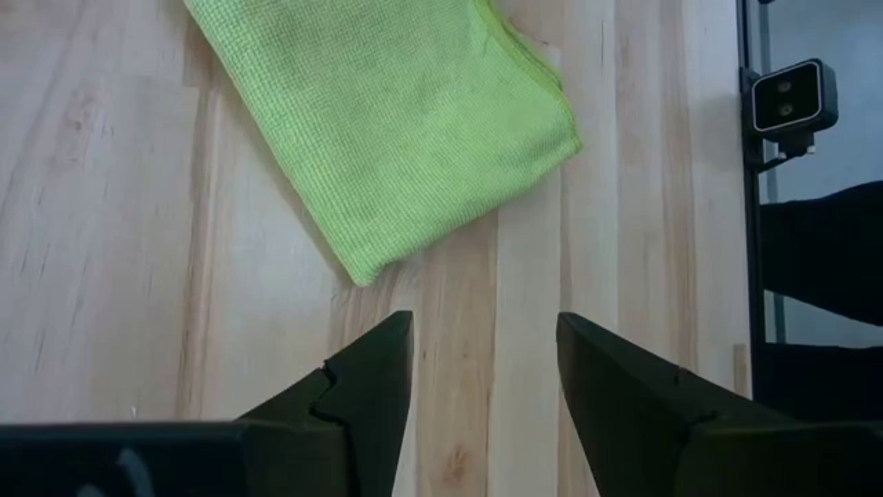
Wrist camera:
In the tool frame, the green towel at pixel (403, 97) is offset from the fingertips by 3.1cm left, 5.2cm up and 13.1cm forward.
